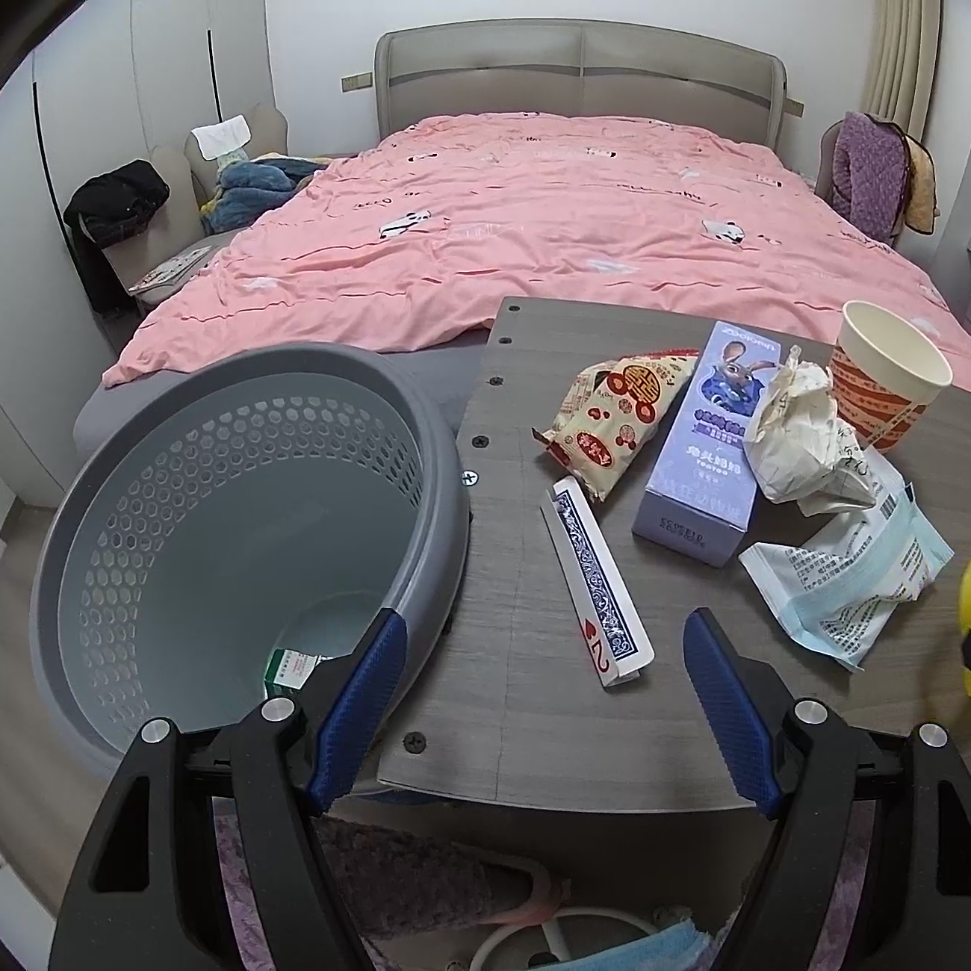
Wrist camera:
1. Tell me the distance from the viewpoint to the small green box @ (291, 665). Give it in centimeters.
34.7
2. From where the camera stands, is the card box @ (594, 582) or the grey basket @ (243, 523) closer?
card box
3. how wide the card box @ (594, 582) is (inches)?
0.8
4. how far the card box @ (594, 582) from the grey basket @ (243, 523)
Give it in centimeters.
29.3
